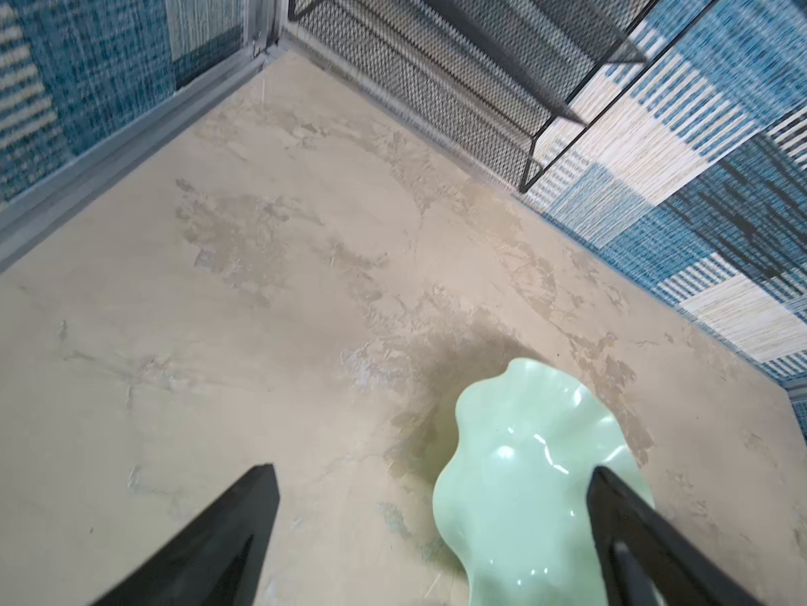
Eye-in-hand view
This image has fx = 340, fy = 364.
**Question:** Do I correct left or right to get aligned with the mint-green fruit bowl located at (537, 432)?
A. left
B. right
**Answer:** B

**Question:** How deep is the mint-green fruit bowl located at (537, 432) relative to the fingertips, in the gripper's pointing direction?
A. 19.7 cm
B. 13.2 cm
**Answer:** A

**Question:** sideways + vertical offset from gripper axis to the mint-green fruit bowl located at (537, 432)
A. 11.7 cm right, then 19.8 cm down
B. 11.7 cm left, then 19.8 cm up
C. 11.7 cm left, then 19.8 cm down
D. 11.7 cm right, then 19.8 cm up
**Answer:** A

